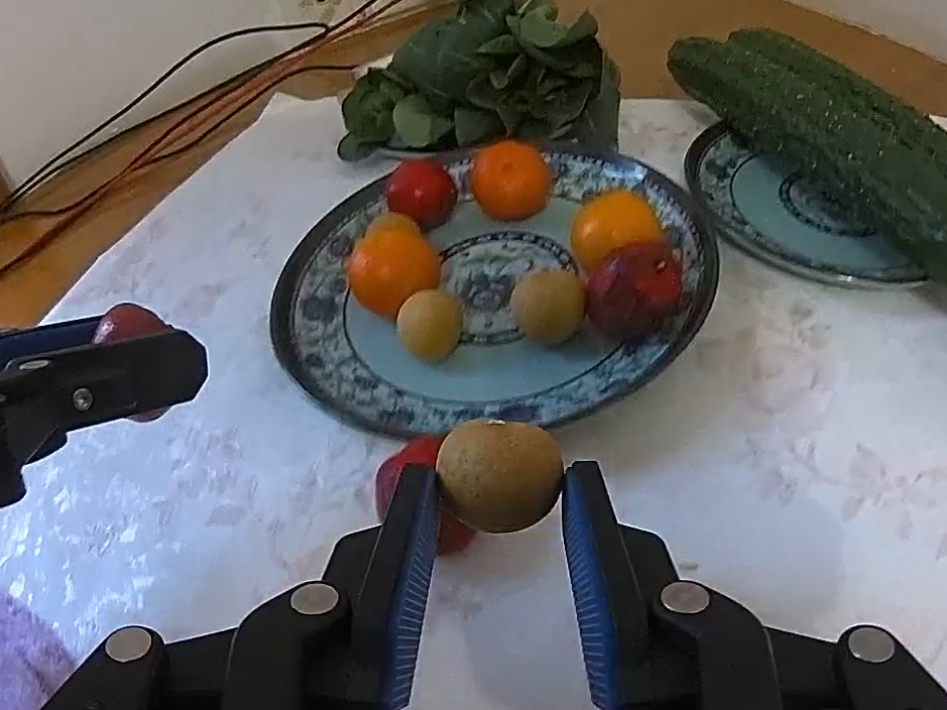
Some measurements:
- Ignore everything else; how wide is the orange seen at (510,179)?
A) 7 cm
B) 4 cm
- B) 4 cm
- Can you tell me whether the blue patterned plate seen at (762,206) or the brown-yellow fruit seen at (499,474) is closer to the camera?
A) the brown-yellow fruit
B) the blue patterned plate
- A) the brown-yellow fruit
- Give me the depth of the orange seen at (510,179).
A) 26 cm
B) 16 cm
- A) 26 cm
